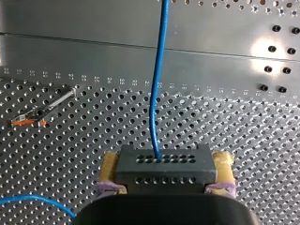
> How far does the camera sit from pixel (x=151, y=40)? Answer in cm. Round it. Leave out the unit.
43
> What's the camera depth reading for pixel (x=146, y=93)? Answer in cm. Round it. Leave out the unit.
46
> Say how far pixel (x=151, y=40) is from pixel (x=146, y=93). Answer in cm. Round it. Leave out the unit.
8
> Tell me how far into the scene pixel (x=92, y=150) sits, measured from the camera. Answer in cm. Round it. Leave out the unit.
49
